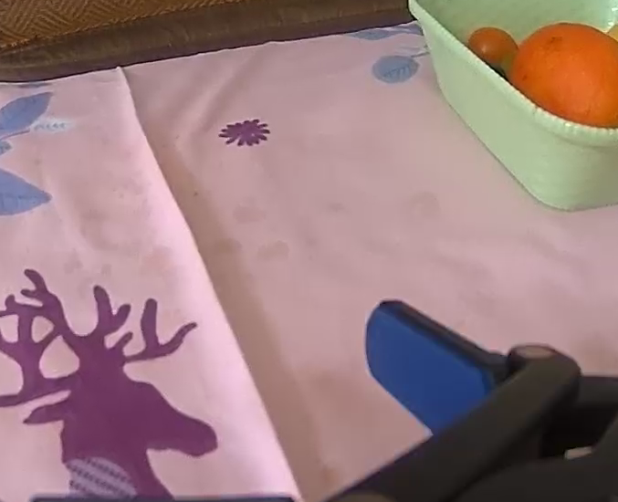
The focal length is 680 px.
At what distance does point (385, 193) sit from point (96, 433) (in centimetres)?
16.3

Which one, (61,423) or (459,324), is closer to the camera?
(61,423)

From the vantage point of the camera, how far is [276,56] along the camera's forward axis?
401mm

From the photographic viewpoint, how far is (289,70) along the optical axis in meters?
0.39

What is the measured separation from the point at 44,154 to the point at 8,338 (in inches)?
4.69

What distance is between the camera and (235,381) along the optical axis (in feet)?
0.72

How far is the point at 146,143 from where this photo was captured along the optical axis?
1.010 ft

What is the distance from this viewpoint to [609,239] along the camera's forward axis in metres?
0.28

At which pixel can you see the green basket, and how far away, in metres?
(605, 163), 0.268 metres

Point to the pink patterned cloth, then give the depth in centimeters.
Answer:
(53,178), 29.9 centimeters

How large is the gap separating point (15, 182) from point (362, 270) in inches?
6.43

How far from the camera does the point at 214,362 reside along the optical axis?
0.745 feet

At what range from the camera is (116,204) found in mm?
287

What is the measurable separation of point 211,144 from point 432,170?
4.21 inches

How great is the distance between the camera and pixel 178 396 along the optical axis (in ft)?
0.71

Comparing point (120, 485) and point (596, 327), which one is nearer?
point (120, 485)

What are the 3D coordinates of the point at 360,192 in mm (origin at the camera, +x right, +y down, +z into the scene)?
(23, -26, 303)

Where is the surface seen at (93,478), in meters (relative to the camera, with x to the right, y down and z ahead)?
(-0.062, 0.071, 0.191)

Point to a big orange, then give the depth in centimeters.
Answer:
(575, 76), 27.9 centimeters

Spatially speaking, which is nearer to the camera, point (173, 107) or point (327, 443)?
point (327, 443)
